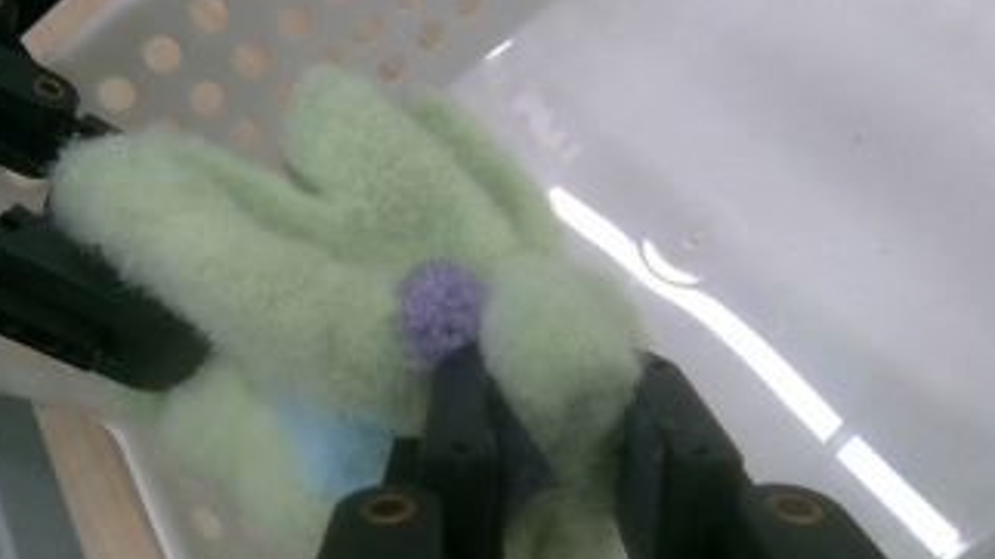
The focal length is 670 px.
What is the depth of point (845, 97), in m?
0.18
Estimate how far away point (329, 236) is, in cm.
9.6
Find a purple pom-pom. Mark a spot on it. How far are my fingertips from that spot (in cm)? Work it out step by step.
Where the fingertips would meet: at (539, 394), depth: about 11.2 cm
Purple pom-pom: at (443, 307), depth: about 8.7 cm
Ahead = object depth - fingertip depth = 8.7 - 11.2 = -2.5 cm
Right of the fingertips: about -1.4 cm
Down from the fingertips: about -1.3 cm
Straight-line distance = sqrt(ahead^2 + right^2 + down^2) = sqrt((-2.5)^2 + (-1.4)^2 + (-1.3)^2) = 3.1 cm
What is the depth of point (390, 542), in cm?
6.2
